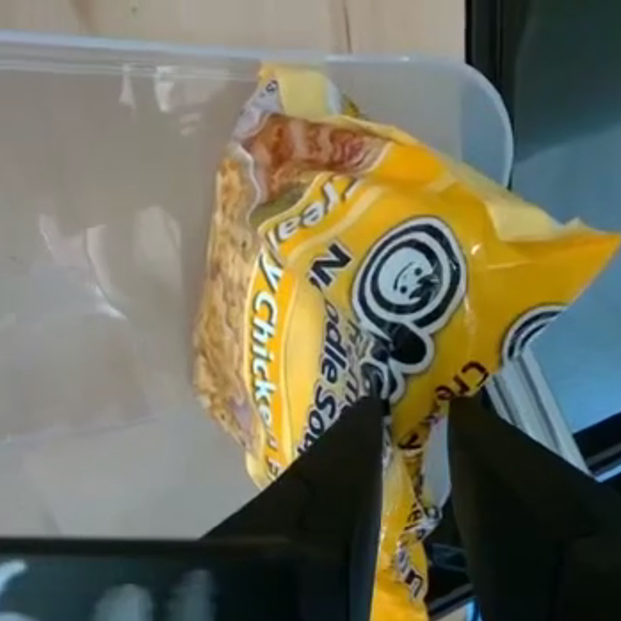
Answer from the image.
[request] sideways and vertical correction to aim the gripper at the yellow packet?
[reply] Left: 6 millimetres; up: 26 millimetres.
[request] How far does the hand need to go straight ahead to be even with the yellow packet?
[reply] 16 millimetres.
